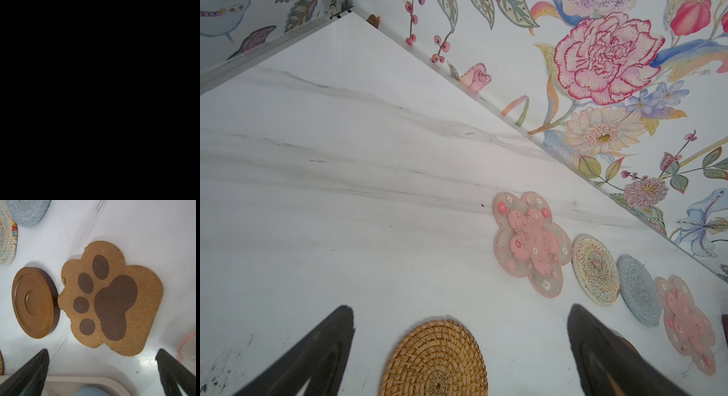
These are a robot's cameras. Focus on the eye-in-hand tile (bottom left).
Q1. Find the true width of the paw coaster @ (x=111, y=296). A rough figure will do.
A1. 12 centimeters.

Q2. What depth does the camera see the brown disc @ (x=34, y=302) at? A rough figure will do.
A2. 17 centimeters.

